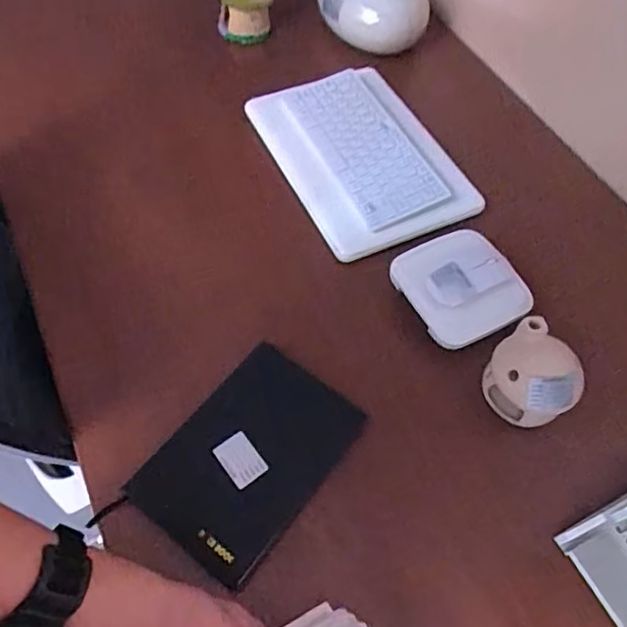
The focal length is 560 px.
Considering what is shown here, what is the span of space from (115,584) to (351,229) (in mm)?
489

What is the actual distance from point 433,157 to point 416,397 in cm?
33.6

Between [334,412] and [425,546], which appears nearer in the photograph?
[425,546]

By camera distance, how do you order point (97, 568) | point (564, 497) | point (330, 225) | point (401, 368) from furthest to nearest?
point (330, 225)
point (401, 368)
point (564, 497)
point (97, 568)

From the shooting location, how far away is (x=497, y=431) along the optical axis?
2.001 ft

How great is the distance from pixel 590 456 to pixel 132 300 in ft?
2.366

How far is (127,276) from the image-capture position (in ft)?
3.098

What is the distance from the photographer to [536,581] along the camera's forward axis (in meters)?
0.544

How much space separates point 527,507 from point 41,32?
1.024m

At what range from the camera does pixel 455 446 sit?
0.608 metres

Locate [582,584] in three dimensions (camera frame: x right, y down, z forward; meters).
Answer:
(0.256, 0.258, 0.536)

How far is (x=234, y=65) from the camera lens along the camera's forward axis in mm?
972

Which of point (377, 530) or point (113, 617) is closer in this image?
point (113, 617)

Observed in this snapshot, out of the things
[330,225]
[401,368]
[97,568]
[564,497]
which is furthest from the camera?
[330,225]

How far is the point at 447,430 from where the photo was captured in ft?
2.018

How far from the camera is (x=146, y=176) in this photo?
0.899 m

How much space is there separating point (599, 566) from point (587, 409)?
17.3cm

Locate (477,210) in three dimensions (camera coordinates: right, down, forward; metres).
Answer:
(0.219, -0.138, 0.752)

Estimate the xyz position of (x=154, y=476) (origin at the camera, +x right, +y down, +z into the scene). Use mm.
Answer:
(-175, 179, 619)

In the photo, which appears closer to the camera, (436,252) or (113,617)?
(113,617)

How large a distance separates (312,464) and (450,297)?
0.242 meters

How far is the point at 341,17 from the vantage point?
911 millimetres

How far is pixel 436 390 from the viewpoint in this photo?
63.6cm
